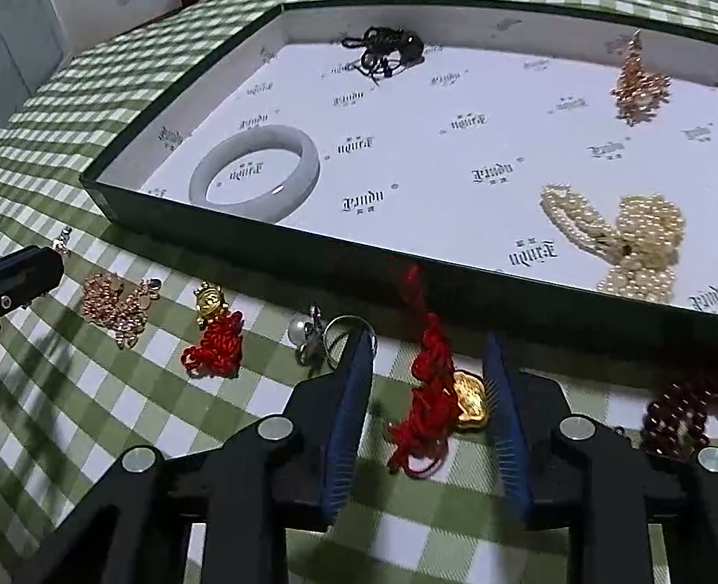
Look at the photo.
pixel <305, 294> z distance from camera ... 17.9 cm.
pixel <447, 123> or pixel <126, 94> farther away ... Pixel <126, 94>.
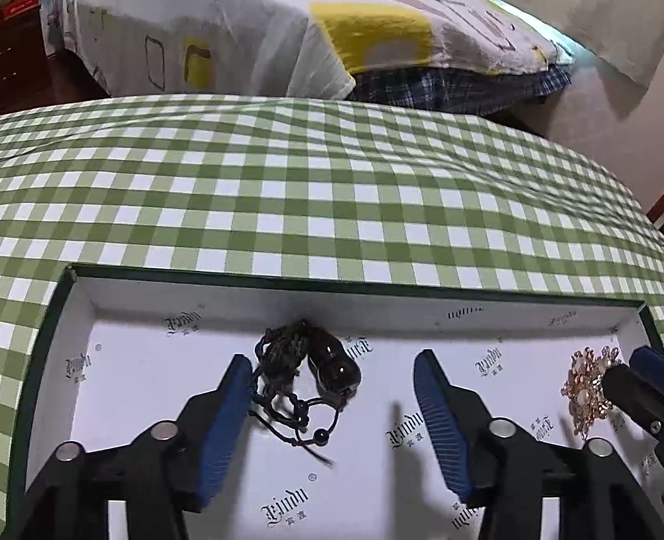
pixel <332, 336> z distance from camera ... 14.6 cm.
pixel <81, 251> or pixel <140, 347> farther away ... Pixel <81, 251>.
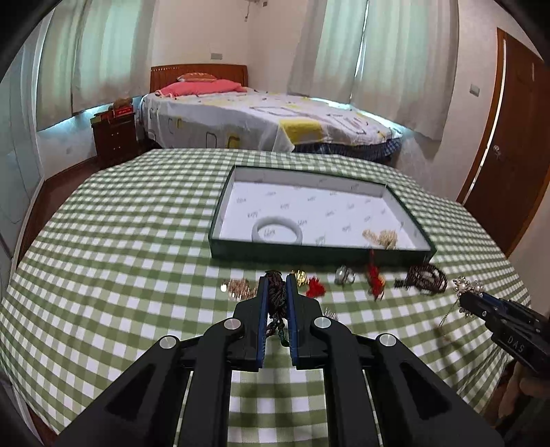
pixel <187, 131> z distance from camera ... 101.5 cm.
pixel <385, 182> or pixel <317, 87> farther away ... Pixel <317, 87>.
